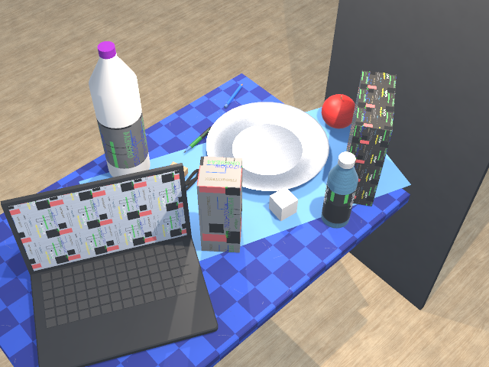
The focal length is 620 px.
The bottle at (340, 192) has a depth from the camera of 4 ft.
The distance separating the point at (121, 3) and the box at (371, 131) is roughly 8 ft.
Between the point at (308, 345) and the box at (371, 131), the more distant from the lens is the point at (308, 345).
